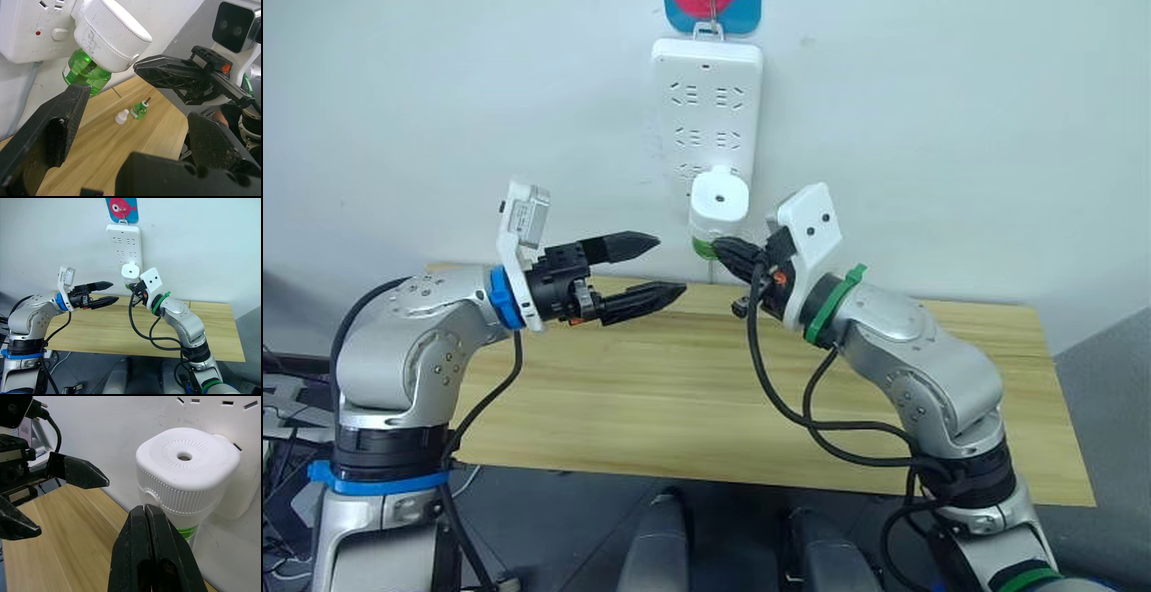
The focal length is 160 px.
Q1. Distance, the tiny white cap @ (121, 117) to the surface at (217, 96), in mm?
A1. 266 mm.

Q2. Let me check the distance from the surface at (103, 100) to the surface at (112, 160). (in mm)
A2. 178 mm.

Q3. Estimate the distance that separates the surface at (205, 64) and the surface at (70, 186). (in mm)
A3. 269 mm.

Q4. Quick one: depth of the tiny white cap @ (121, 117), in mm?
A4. 402 mm.

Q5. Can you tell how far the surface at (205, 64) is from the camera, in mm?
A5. 160 mm.

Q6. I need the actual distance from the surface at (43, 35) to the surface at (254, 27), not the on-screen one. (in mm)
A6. 181 mm.

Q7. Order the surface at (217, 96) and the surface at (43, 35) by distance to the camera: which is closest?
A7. The surface at (43, 35).

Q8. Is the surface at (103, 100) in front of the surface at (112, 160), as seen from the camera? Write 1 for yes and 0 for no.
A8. 0

